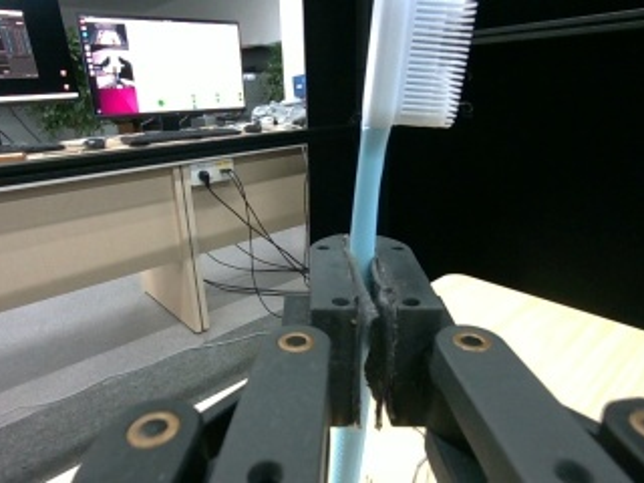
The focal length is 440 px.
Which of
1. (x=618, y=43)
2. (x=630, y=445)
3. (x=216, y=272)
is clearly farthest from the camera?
(x=216, y=272)

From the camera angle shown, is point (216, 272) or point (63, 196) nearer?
point (63, 196)

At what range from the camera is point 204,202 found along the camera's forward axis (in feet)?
5.017

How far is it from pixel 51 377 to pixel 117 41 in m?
1.175

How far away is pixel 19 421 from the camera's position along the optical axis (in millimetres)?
1263

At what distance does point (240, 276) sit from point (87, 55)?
1.071 metres

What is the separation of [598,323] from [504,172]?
69.7cm

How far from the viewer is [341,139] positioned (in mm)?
1374

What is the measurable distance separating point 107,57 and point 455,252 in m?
1.344

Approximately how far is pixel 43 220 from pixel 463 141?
1.190 metres

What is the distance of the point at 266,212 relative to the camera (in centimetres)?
171.2

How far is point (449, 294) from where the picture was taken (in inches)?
22.89

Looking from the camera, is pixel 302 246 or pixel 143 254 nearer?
pixel 143 254

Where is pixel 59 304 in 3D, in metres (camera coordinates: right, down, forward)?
(-1.171, 0.283, 1.923)

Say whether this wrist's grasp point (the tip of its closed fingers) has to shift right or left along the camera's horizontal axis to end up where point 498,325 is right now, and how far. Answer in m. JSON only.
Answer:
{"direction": "right", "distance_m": 0.195}

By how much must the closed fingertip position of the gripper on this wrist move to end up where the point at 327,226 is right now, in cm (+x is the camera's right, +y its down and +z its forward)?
(0.6, -5.7, 136.5)

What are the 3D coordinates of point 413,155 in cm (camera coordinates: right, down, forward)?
(27.9, -26.1, 133.3)

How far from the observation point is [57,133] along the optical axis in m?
2.889

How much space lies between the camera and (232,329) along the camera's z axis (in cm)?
169.4

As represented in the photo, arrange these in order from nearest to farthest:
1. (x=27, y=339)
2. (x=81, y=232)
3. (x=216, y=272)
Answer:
(x=81, y=232) → (x=27, y=339) → (x=216, y=272)

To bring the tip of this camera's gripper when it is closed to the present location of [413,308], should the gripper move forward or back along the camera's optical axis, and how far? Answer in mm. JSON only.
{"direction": "back", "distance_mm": 35}

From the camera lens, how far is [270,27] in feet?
10.807

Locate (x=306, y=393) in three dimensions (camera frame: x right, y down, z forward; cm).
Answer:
(-0.2, 2.1, 6.0)

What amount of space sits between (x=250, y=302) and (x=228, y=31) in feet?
3.678

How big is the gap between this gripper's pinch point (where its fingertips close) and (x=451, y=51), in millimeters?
54

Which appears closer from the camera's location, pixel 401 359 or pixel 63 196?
pixel 401 359

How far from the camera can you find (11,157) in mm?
1045
